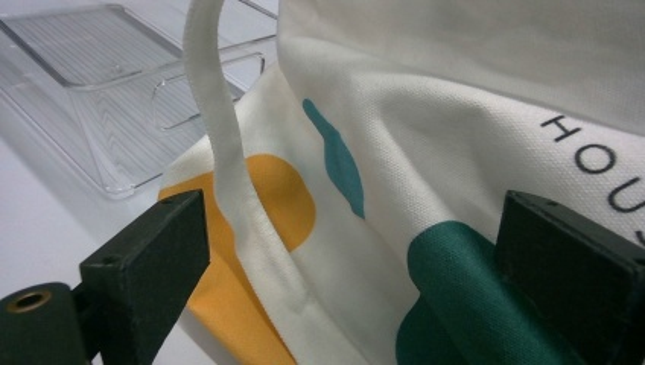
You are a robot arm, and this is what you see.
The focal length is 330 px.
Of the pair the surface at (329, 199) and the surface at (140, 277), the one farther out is the surface at (329, 199).
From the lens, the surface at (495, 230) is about 0.097 meters away.
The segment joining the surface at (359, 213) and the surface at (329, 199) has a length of 0.037 meters.
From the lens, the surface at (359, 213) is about 0.145 meters away.
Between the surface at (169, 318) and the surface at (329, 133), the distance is 0.102 meters.
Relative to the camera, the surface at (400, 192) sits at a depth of 0.117 meters.
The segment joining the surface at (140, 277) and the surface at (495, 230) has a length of 0.092 meters.
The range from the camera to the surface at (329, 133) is 0.152 meters.
